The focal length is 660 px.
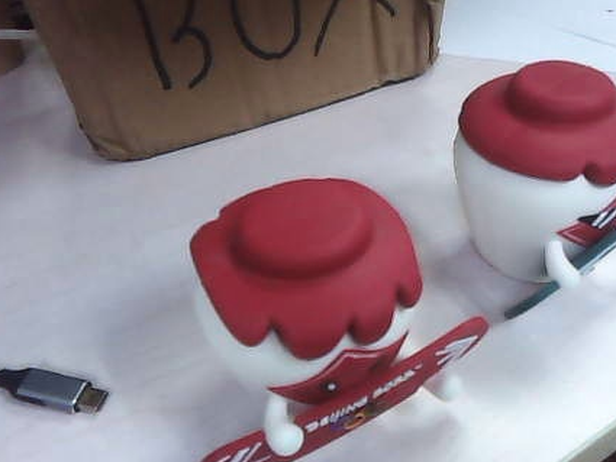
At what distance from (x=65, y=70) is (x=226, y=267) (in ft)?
0.550

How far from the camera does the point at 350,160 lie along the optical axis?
0.320m

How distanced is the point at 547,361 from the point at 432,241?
0.239ft

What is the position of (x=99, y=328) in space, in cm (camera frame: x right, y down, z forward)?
(-7.8, 3.7, 25.3)

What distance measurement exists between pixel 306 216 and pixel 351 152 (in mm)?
155

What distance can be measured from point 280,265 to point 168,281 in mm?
115

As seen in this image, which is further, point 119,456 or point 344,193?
point 119,456

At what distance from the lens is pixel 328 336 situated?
0.533 ft

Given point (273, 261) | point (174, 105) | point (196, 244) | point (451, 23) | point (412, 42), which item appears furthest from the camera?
point (451, 23)

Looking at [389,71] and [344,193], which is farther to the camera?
[389,71]

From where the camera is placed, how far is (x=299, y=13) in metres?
0.316

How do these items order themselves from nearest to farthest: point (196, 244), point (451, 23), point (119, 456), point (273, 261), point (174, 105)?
point (273, 261) < point (196, 244) < point (119, 456) < point (174, 105) < point (451, 23)

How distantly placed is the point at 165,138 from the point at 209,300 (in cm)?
16.8

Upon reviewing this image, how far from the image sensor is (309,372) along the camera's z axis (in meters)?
0.168

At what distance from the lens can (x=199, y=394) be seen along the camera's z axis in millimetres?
226

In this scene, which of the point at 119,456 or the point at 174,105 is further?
the point at 174,105

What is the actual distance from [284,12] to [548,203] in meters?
0.166

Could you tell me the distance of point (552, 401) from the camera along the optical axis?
208 mm

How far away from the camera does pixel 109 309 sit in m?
0.260

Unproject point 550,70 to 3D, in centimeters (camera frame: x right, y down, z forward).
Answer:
(8.1, -5.4, 21.8)

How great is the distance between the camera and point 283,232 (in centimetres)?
17.1

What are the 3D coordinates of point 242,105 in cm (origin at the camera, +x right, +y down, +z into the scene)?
(-3.1, -6.1, 33.2)

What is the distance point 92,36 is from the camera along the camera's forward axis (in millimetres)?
288
